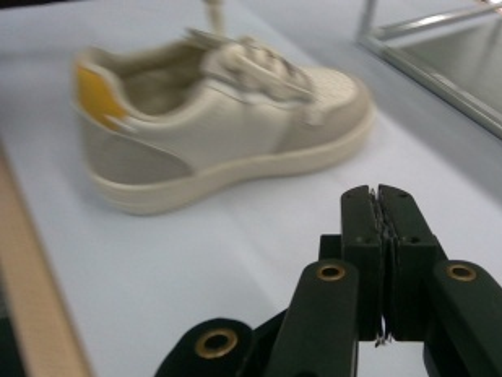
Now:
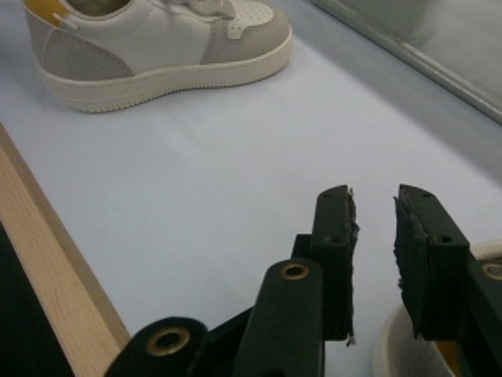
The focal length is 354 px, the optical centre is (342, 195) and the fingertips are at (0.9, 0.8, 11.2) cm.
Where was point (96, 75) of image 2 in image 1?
[152, 178]
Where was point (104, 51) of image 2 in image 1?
[164, 153]
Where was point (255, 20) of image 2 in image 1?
[336, 98]
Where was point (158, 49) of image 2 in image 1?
[226, 144]
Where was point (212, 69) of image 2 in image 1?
[284, 159]
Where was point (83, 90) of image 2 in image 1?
[137, 194]
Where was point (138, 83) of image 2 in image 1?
[199, 181]
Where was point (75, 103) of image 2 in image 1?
[127, 207]
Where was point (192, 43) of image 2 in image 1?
[266, 133]
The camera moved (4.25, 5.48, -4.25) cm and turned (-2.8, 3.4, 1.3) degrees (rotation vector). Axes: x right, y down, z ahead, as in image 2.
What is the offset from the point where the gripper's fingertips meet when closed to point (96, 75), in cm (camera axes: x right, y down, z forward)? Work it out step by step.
Same point in image 1: (152, 178)
Lens distortion: small
With the camera's turn undone = (152, 178) rotated by (2.8, -3.4, -1.3) degrees = (123, 164)
Disparity in y = 164 - 75 = 89 px
Pixels from centre = 164 - 195 = -31 px
Depth = (focal length * move down - pixels from centre * move ahead) / disparity = (354 * 5.48 - (-31) * (-4.25)) / 89 = (1939.92 - 131.75) / 89 = 1808.17 / 89 = 20.3 cm
Right of the camera ≈ -14.3 cm
Down from the camera ≈ -7.0 cm
From the fingertips = (right, down, depth) - fingertips = (-14.3, -7.0, 20.3) - (0.9, 0.8, 11.2) = (-15.2, -7.8, 9.1) cm
Would closing now pinch that exact spot? no
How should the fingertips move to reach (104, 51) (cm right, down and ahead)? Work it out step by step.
Same point in image 1: (164, 153)
Lens distortion: small
With the camera's turn undone = (164, 153) rotated by (2.8, -3.4, -1.3) degrees = (134, 138)
Disparity in y = 138 - 51 = 87 px
Pixels from centre = 138 - 195 = -57 px
Depth = (focal length * move down - pixels from centre * move ahead) / disparity = (354 * 5.48 - (-57) * (-4.25)) / 87 = (1939.92 - 242.25) / 87 = 1697.67 / 87 = 19.5 cm
Right of the camera ≈ -13.3 cm
Down from the camera ≈ -8.1 cm
From the fingertips = (right, down, depth) - fingertips = (-13.3, -8.1, 19.5) - (0.9, 0.8, 11.2) = (-14.2, -8.9, 8.3) cm
Would closing now pinch that exact spot? no
